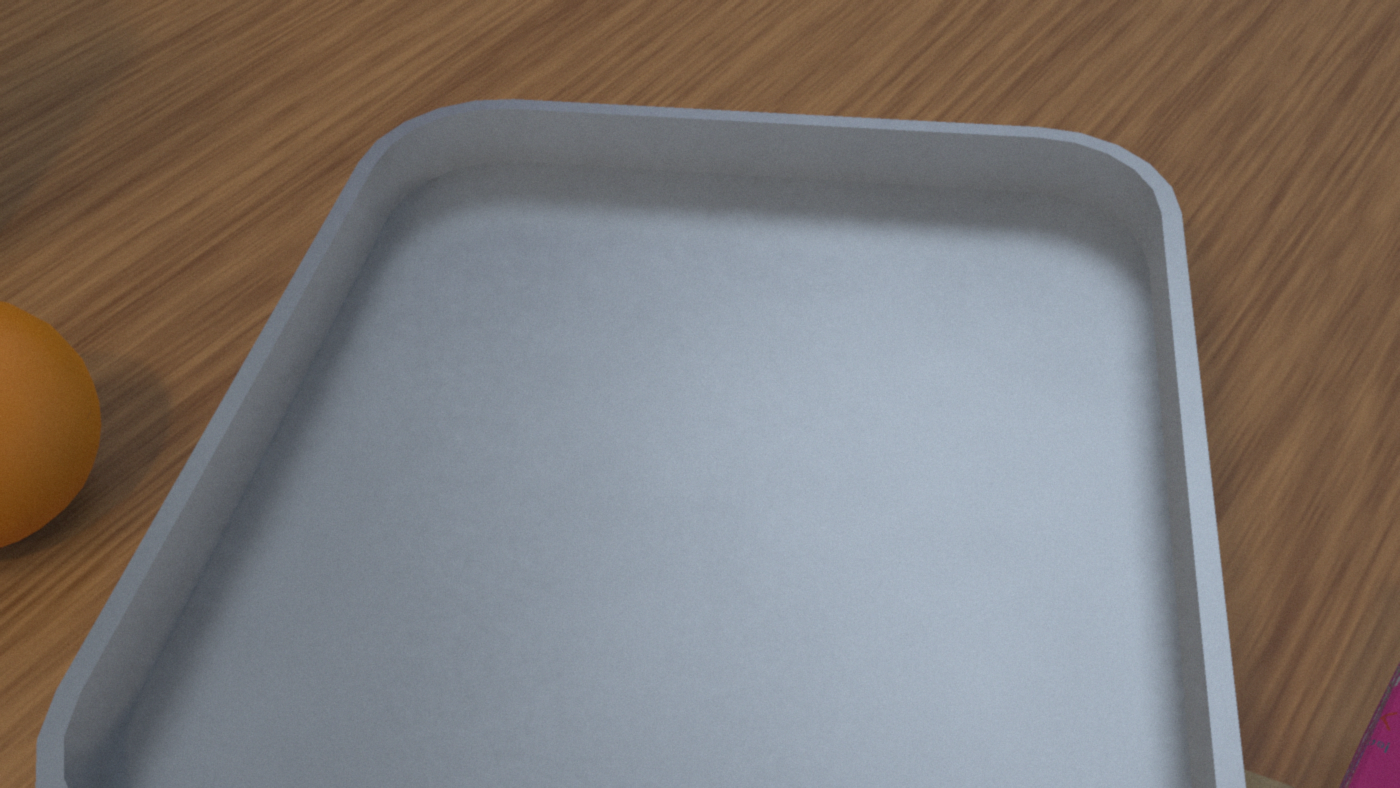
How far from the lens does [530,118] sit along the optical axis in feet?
1.401

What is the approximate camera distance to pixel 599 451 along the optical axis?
350 millimetres

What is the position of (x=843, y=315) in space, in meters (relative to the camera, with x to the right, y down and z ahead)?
(0.038, -0.021, 0.381)

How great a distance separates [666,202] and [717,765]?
0.614 feet

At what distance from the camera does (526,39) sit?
49.7 centimetres

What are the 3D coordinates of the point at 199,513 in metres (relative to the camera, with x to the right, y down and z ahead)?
(-0.113, 0.027, 0.325)

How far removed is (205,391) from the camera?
377mm

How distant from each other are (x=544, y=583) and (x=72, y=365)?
12.0 cm

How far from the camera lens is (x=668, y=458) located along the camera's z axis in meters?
0.347

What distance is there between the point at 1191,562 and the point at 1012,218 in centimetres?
14.0

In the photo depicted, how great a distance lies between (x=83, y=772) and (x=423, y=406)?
0.120 m

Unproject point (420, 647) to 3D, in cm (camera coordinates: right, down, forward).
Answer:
(-6.0, 5.5, 31.0)

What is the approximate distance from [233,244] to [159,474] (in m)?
0.092

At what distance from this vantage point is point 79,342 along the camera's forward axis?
1.291 feet

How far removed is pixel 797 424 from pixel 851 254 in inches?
2.67

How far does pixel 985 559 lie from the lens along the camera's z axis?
0.320m

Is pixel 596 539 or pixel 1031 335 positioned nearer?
pixel 596 539

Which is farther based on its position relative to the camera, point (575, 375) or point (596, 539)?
point (575, 375)

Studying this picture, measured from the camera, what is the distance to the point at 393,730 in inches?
11.64

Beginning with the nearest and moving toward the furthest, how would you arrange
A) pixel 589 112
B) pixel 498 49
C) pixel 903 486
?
pixel 903 486
pixel 589 112
pixel 498 49

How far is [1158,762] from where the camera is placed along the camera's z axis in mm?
282

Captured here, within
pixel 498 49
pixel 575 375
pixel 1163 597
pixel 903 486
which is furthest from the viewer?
pixel 498 49

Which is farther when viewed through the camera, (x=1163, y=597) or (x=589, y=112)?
(x=589, y=112)
